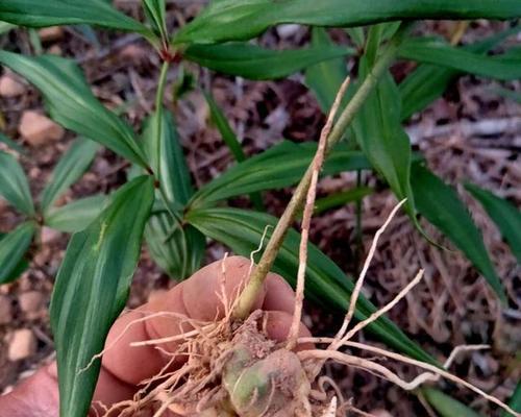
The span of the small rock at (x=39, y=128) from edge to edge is 20 mm.
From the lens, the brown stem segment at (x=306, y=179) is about 423 mm away.
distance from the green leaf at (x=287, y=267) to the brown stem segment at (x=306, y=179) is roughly 66 mm
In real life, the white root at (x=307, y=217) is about 98 mm long.
